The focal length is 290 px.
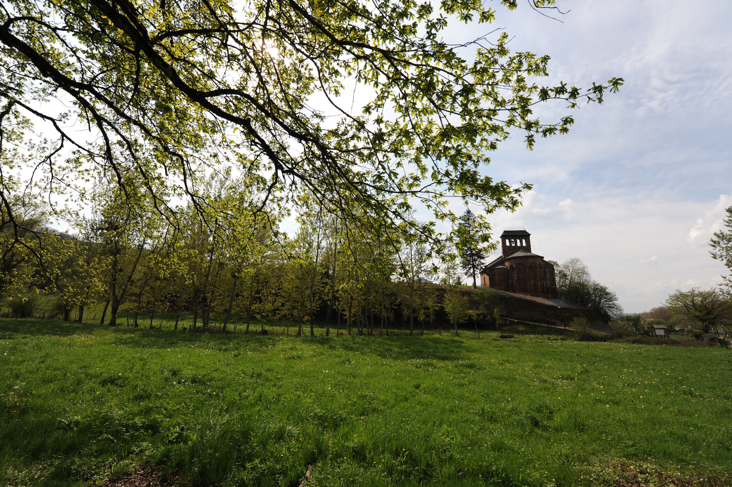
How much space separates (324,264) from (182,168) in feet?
70.3

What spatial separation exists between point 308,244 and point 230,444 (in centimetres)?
2144

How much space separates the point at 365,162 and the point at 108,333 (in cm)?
2332

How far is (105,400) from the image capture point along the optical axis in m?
6.64

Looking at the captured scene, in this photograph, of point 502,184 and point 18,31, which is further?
point 18,31

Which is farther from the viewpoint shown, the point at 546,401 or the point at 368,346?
the point at 368,346

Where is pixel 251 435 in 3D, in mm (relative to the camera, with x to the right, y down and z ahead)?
(-2101, 3506, 5387)

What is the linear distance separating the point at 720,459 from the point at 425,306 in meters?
34.3

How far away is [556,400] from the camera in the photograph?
30.7 ft

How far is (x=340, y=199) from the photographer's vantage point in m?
6.53

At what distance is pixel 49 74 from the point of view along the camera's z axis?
18.3ft

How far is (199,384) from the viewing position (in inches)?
334

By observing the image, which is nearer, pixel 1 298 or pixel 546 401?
pixel 546 401

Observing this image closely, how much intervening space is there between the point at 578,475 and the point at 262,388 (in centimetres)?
750

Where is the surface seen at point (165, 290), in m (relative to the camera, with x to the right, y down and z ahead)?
(-20.43, 4.77, 30.05)

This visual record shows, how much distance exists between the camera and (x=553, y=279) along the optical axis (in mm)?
66375

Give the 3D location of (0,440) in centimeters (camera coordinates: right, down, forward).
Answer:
(-554, 300, 447)

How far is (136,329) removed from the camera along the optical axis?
2398cm

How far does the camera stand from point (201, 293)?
30.3 metres

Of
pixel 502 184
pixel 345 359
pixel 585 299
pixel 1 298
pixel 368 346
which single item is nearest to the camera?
pixel 502 184

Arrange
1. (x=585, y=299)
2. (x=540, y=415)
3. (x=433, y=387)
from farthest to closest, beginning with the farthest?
(x=585, y=299)
(x=433, y=387)
(x=540, y=415)

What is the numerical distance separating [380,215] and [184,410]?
598 cm

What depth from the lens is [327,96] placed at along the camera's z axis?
18.6 ft
